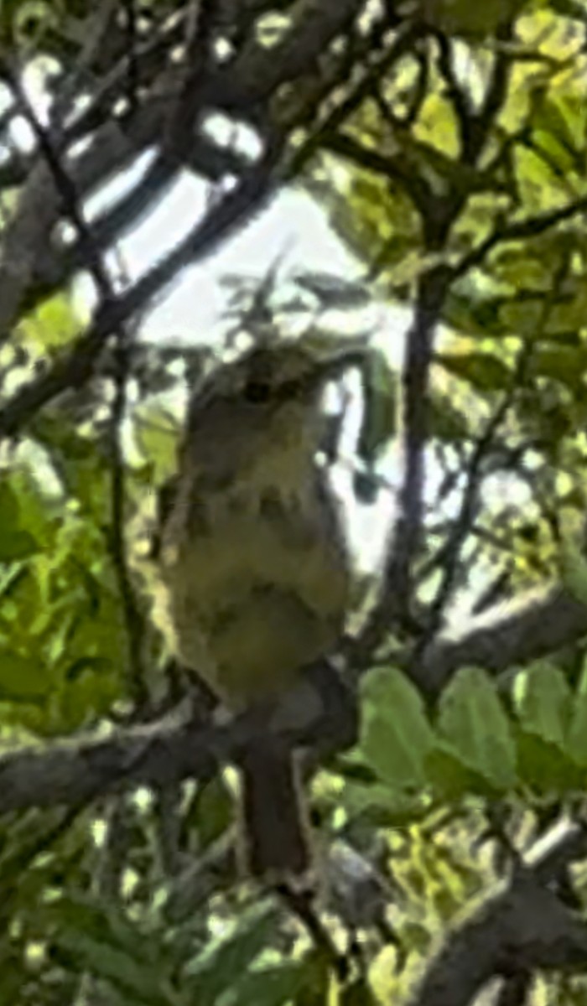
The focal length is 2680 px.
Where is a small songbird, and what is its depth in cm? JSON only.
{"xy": [259, 560], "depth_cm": 62.0}
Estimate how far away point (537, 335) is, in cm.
61.3
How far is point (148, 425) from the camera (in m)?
0.69
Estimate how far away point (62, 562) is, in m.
0.63
